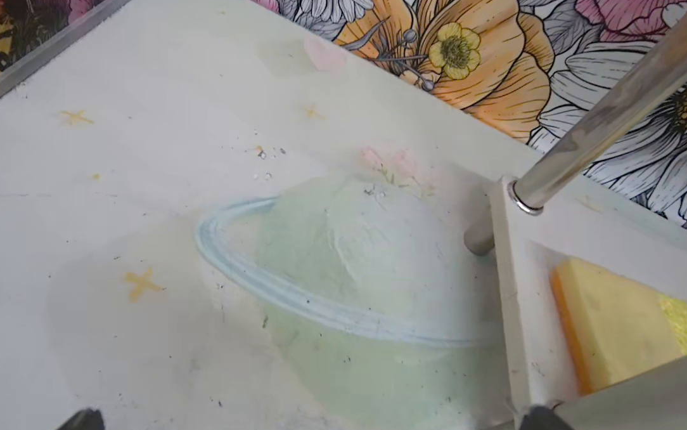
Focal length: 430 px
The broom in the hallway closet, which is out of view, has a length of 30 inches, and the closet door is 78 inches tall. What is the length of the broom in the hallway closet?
30 inches
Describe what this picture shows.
A pale tabletop painted with a ringed planet and small stars sits beside a floral-patterned backdrop, with a white shelf on metal posts holding a sponge at the right.
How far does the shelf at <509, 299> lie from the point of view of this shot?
28.7 cm
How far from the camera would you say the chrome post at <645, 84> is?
25.9 cm
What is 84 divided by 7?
It is 12.
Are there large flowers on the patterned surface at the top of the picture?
Yes, the patterned surface has large flowers on it.
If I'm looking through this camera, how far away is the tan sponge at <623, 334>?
26.4 cm
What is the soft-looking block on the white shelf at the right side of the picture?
It is a yellow sponge.
